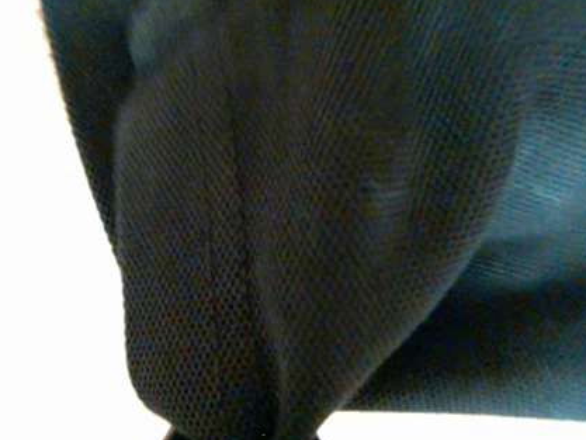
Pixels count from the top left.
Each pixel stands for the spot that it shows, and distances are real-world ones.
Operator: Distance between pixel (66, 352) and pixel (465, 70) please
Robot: About 189 mm
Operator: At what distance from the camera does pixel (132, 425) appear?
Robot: About 226 mm
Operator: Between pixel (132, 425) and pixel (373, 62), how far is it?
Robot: About 215 mm
